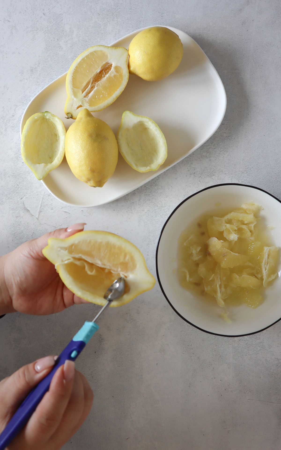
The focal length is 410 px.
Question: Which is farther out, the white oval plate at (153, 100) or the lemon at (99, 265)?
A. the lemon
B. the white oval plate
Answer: B.

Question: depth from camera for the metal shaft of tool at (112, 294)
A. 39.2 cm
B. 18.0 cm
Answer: A.

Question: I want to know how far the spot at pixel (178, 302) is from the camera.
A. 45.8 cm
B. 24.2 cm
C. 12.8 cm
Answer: A.

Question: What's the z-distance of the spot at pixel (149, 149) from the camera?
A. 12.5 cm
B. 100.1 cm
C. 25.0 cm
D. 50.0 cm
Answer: D.

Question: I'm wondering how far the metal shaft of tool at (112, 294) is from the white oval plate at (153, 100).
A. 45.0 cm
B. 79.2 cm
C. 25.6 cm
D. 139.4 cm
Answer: C.

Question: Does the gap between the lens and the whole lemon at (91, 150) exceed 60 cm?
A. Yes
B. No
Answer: B.

